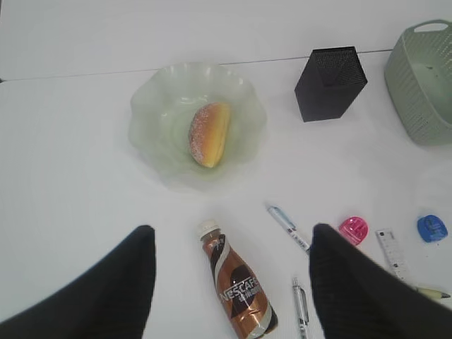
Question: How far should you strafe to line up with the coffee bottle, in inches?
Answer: right by 0.4 inches

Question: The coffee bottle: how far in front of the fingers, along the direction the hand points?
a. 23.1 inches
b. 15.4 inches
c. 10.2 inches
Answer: c

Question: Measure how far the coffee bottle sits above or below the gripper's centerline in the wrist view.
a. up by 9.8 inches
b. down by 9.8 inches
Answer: b

